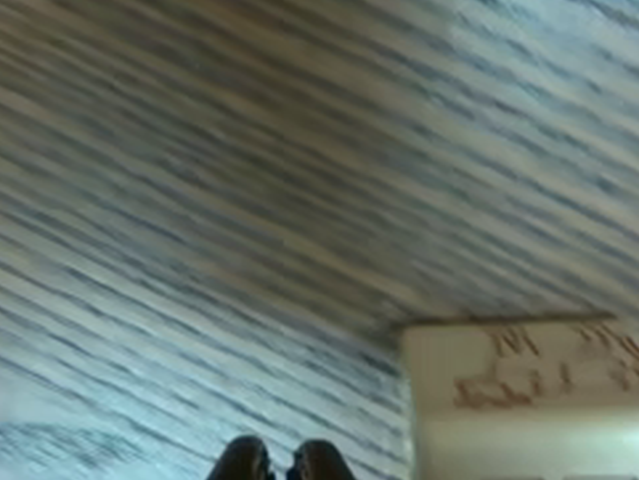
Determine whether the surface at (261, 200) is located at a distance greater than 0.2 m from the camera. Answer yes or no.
No
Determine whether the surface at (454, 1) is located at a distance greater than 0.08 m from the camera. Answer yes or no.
Yes
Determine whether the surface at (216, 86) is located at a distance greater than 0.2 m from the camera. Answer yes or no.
No
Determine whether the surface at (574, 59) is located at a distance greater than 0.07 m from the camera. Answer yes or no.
Yes
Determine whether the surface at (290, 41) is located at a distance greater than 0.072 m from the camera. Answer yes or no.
Yes
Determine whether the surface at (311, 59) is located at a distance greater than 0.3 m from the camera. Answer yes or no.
No
